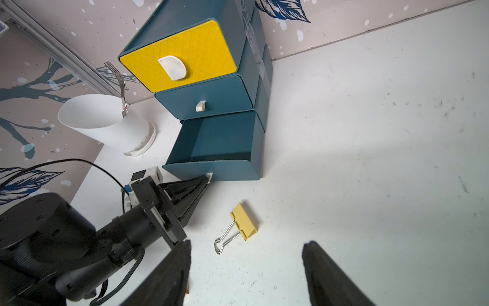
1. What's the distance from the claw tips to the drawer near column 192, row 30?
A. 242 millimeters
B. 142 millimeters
A
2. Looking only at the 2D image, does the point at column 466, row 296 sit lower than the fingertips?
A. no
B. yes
B
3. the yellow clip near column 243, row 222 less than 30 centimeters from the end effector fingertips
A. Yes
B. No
A
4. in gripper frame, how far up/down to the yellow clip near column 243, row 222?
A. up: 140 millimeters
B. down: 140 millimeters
B
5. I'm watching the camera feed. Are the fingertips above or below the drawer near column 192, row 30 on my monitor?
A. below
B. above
A
